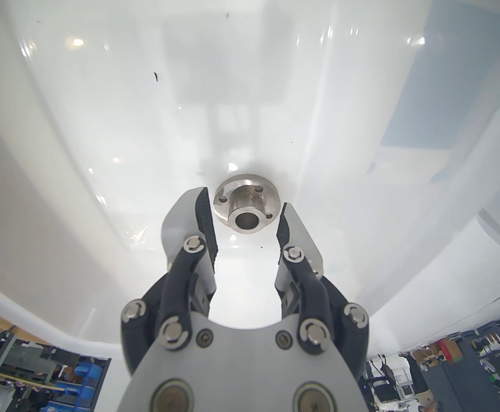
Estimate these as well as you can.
How wide does the flanged metal hub measure, in m? No need to be exact. Return JSON. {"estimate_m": 0.05}
